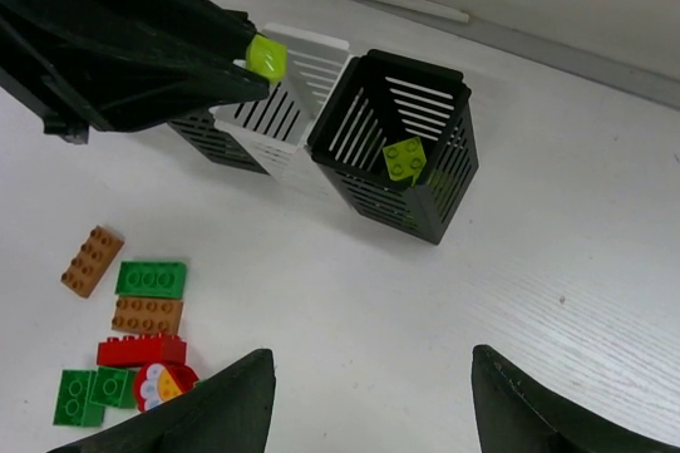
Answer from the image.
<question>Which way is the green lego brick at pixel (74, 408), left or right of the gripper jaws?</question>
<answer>Left.</answer>
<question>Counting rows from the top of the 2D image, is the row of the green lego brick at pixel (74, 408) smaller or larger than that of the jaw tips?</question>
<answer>Larger.</answer>
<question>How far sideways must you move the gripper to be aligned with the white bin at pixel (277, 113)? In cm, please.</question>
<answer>Left 8.5 cm.</answer>
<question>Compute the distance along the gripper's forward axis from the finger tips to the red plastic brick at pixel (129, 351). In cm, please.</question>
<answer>14.2 cm.</answer>
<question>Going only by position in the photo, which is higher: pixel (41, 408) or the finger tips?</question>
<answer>The finger tips.</answer>
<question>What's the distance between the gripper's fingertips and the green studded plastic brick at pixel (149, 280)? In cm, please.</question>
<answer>36.1 cm.</answer>
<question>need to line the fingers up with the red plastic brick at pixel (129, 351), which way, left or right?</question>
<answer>Left.</answer>
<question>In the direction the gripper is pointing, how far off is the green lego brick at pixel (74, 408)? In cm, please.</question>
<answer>11.5 cm.</answer>
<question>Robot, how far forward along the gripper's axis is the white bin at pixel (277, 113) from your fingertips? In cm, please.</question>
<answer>28.9 cm.</answer>
